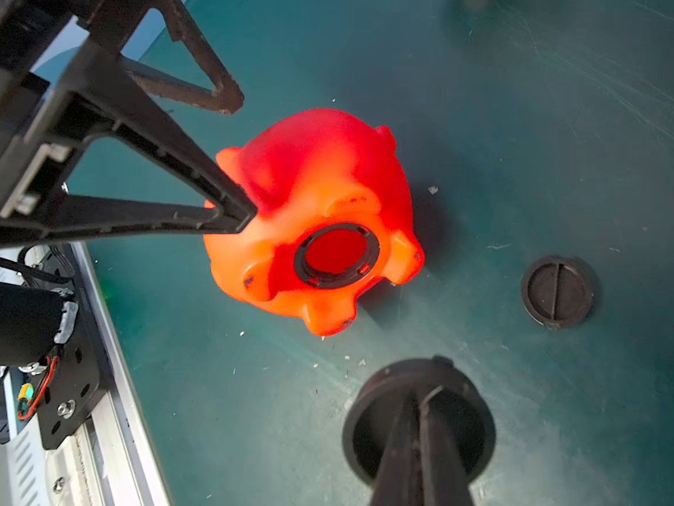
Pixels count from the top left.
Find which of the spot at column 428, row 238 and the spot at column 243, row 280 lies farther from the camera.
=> the spot at column 428, row 238
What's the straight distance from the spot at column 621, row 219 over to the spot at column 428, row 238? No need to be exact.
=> 0.11 meters
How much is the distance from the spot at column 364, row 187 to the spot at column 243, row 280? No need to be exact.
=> 0.07 meters
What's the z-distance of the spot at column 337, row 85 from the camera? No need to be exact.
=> 0.34 meters
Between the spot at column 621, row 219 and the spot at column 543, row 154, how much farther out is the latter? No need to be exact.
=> 0.03 meters
